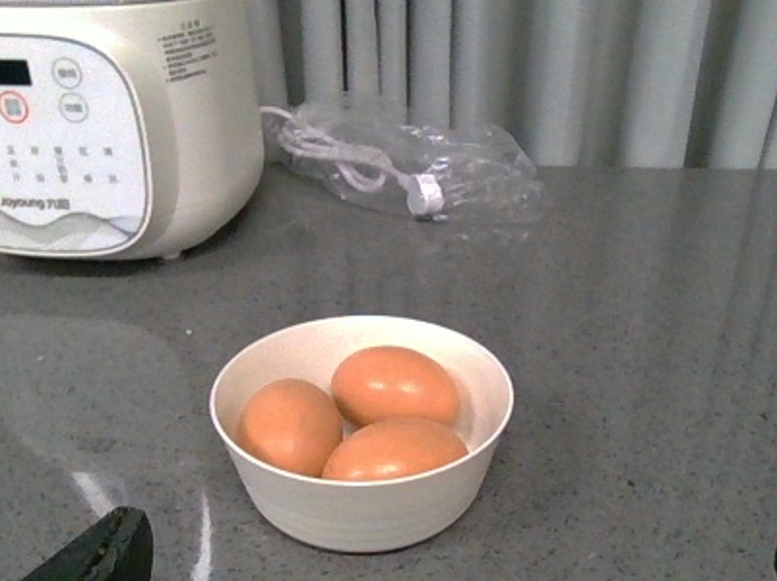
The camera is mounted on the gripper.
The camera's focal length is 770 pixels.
The distance from the fingertips to the bowl at (322, 512) is 0.174 m.
The camera is separated from the egg at (396, 448) by 0.277 m.
The left-right offset of the egg at (396, 448) with respect to the end effector is 0.005 m left.
